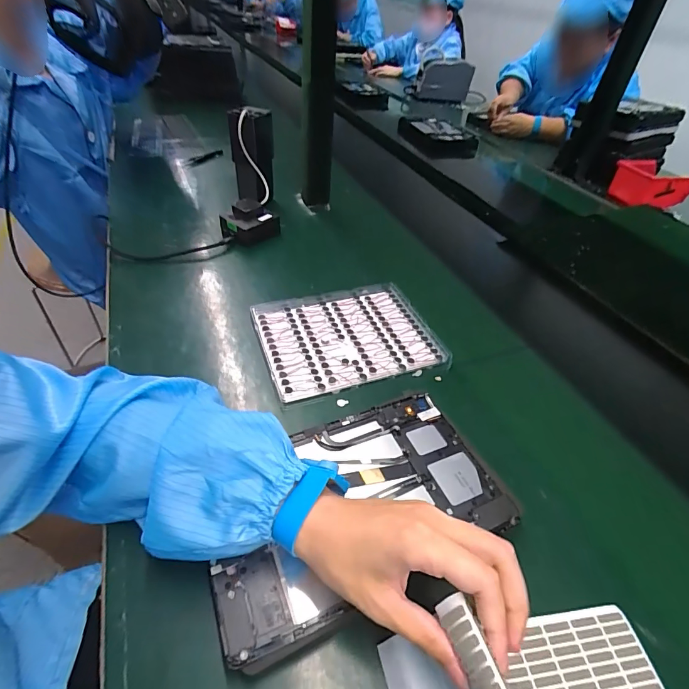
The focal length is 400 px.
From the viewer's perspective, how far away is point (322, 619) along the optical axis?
27.2cm

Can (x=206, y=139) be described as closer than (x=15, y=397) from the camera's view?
No

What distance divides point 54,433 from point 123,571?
0.386ft

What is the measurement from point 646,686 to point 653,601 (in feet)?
0.213

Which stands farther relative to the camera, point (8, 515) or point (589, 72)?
point (589, 72)

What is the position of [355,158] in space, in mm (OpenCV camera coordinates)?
(31, -518, 1121)

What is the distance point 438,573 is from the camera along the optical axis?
22.3 cm

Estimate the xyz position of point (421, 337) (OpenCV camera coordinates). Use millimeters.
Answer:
(98, -9, 513)

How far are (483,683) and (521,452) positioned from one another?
0.248 meters

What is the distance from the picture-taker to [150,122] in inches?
44.32

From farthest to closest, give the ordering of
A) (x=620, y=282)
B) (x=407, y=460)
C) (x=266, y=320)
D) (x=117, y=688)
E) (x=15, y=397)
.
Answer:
(x=620, y=282), (x=266, y=320), (x=407, y=460), (x=15, y=397), (x=117, y=688)

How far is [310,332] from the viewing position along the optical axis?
50.8cm

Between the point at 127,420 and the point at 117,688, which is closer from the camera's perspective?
the point at 117,688

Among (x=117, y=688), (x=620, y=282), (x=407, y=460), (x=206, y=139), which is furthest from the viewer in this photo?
(x=206, y=139)

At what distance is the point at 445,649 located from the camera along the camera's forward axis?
22.6cm

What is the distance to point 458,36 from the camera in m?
1.715

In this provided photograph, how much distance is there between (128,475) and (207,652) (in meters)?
0.135

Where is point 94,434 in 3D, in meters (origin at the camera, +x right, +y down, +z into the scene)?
(-0.198, 0.071, 0.318)

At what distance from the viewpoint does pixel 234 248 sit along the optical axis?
65.2 cm

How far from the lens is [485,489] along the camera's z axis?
351 millimetres

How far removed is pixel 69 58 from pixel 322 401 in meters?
0.947

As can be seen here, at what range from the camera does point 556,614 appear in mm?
305

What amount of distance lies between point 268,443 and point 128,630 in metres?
0.158
